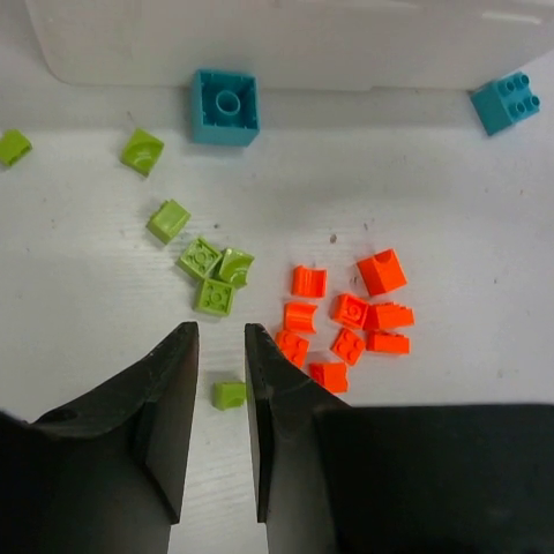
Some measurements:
If an opening were sized for the lime green lego seen at (141, 155) but the long teal lego seen at (504, 100) needed to pass through, would it be too narrow or too wide?
A) too narrow
B) too wide
=> A) too narrow
If told to leave out the wider object, which of the long teal lego seen at (504, 100) or the lime green lego seen at (141, 155) would you keep?
A) the long teal lego
B) the lime green lego
=> B) the lime green lego
To drag the lime green lego seen at (141, 155) away from the long teal lego seen at (504, 100), should I pull it rightward in the picture?
A) no
B) yes
=> A) no
Suppose a robot drags the lime green lego seen at (141, 155) a little to the left. Relative to the image, is that toward the centre or away from the centre?
A) toward the centre
B) away from the centre
=> B) away from the centre
